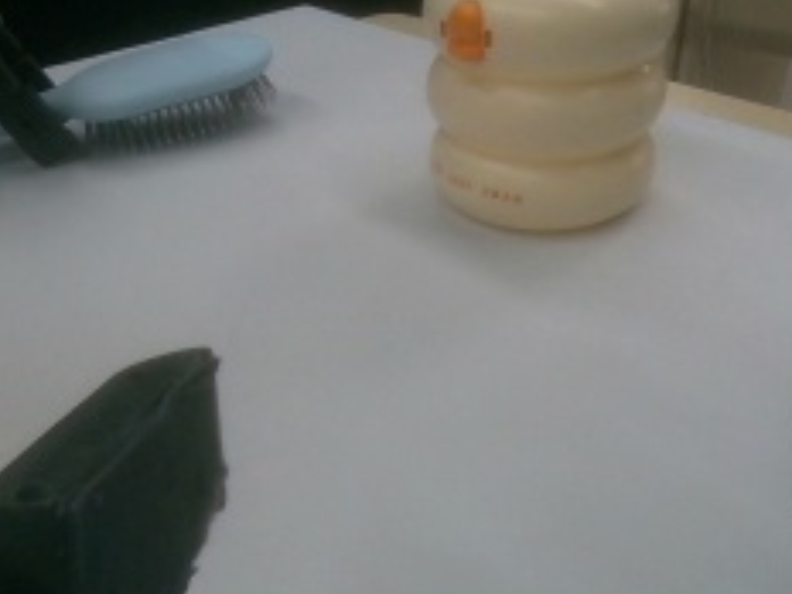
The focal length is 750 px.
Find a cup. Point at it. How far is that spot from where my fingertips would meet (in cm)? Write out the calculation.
Where the fingertips would meet: pixel (501, 381), depth ≈ 11.2 cm
Cup: pixel (547, 15), depth ≈ 27.0 cm
Ahead = object depth − fingertip depth = 27.0 − 11.2 = 15.8 cm
Right of the fingertips ≈ 3.0 cm
Down from the fingertips ≈ -12.4 cm
Straight-line distance = √(ahead² + right² + down²) = √(15.8² + 3.0² + (-12.4)²) = 20.3 cm
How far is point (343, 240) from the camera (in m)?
0.326
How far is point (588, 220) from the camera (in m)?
0.319
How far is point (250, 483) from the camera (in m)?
0.213
